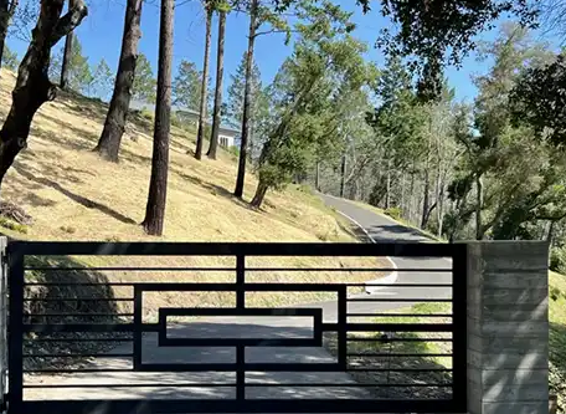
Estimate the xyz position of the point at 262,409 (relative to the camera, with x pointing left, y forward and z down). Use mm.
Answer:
(171, 5443, 1696)

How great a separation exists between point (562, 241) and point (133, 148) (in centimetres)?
2533

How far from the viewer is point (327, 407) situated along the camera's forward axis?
219 inches

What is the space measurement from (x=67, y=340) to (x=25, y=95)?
239 inches

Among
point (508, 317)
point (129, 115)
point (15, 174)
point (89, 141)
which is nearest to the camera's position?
point (508, 317)

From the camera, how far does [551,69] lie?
10415 millimetres

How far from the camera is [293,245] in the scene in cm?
571

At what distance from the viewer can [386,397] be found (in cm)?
745

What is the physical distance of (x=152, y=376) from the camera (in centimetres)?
755

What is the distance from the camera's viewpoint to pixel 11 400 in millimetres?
5242

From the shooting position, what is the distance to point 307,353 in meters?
9.42

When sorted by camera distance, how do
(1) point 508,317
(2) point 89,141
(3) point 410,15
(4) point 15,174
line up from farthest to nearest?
(2) point 89,141, (4) point 15,174, (3) point 410,15, (1) point 508,317

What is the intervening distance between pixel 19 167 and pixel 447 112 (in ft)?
109

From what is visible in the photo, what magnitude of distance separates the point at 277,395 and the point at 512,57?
76.5ft

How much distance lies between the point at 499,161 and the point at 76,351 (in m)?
25.3

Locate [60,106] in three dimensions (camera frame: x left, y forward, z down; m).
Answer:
(10.16, 29.83, -4.58)

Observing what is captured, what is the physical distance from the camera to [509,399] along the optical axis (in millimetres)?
5337

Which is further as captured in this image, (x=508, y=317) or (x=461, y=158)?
(x=461, y=158)

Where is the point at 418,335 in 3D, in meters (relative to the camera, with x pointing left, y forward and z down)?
(-2.37, 11.60, 2.24)

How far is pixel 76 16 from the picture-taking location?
1071cm

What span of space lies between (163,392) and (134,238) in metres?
10.5

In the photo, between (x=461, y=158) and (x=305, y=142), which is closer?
(x=305, y=142)

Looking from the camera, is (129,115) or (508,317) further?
(129,115)
